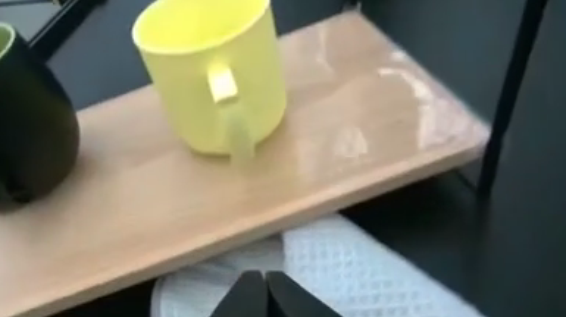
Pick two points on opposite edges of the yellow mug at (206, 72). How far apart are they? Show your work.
Actual span ≈ 8.0 cm
Opposite edges: (151, 81), (279, 61)
Apparent span = √((279 − 151)² + (81 − 61)²) = 130 px
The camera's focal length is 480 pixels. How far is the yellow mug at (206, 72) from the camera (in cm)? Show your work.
Depth = focal length × actual span ÷ apparent span = 480 × 8.0 ÷ 130 = 29.5 cm
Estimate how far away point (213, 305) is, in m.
0.304
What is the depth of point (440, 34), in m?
0.435
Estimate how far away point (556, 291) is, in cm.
25.7
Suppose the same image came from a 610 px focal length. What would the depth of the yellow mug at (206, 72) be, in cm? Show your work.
Depth = focal length × actual span ÷ apparent span = 610 × 8.0 ÷ 130 = 37.5 cm
